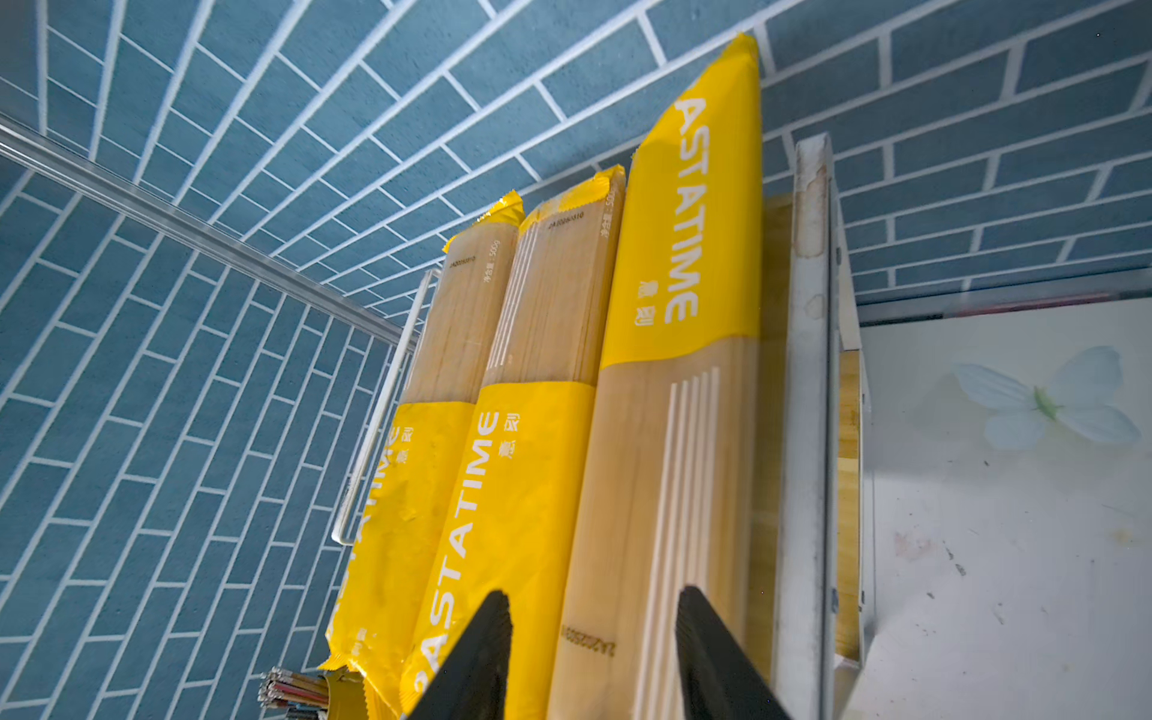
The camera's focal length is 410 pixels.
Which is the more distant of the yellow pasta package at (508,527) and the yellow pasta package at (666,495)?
the yellow pasta package at (508,527)

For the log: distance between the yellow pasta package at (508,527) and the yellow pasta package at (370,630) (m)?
0.099 m

